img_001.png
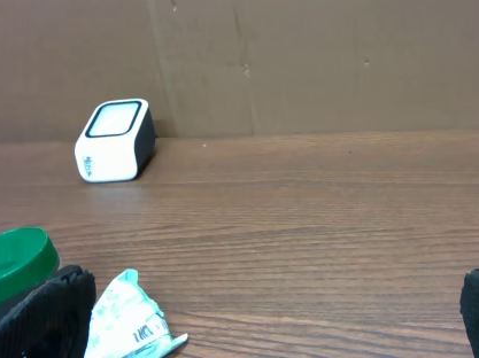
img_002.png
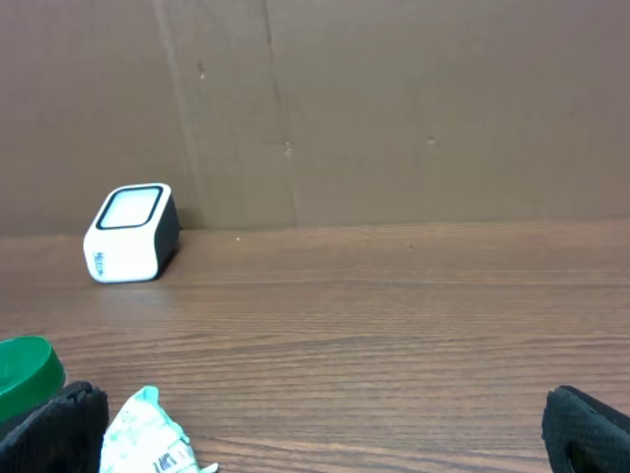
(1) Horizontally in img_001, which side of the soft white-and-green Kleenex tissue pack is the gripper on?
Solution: right
